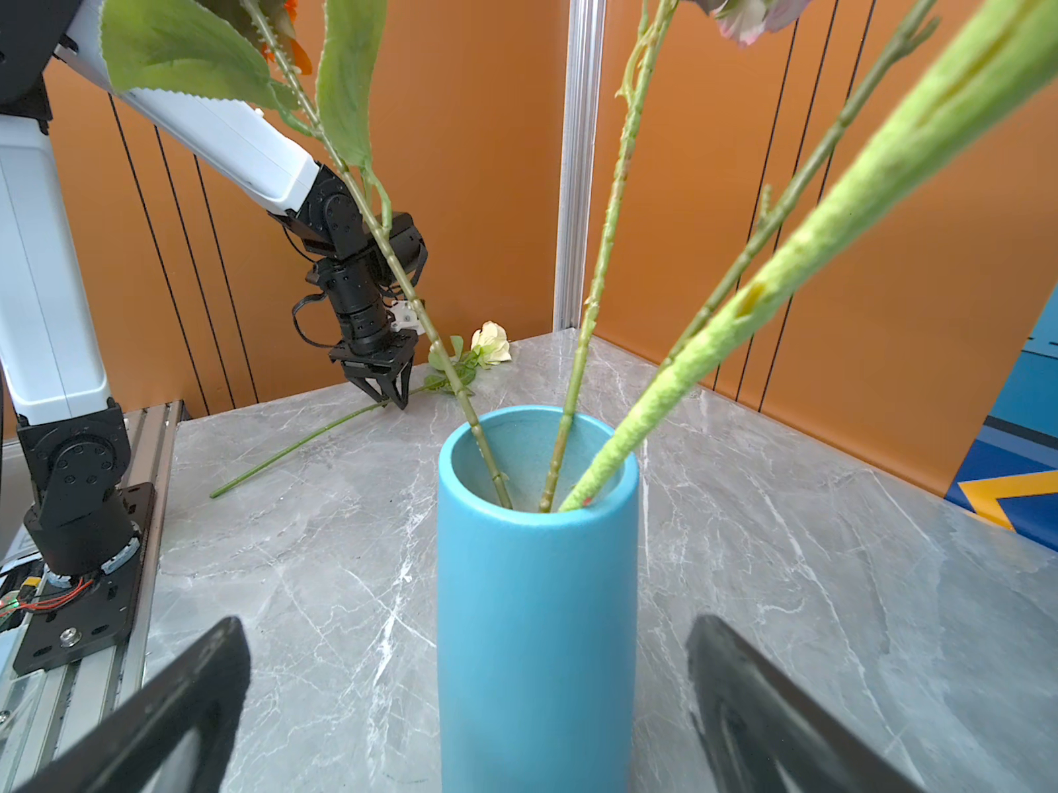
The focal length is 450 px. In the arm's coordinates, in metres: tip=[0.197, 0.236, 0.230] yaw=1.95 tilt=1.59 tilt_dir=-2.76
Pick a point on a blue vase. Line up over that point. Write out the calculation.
Blue vase: pixel (537, 576)
Spot straight below the gripper: below the image
Error right in the image ≈ 0.023 m
Error up in the image ≈ 0.035 m
Image right, in the arm's axes = (cos(yaw), sin(yaw)) = (cos(1.95), sin(1.95)) = (-0.370, 0.929)
Image up, in the arm's axes = (-sin(yaw), cos(yaw)) = (-0.929, -0.370)
Move = error right · image right + error up · image up = 0.023 · (-0.370, 0.929) + 0.035 · (-0.929, -0.370) = (-0.041, 0.008) m
Goal = tip + move = (0.197, 0.236) + (-0.041, 0.008) = (0.156, 0.244) m
Length of the move = √((-0.041)² + 0.008²) = 0.042 m
Lined up to begin with (within 0.02 m)? 0.042 ≥ 0.02, so no
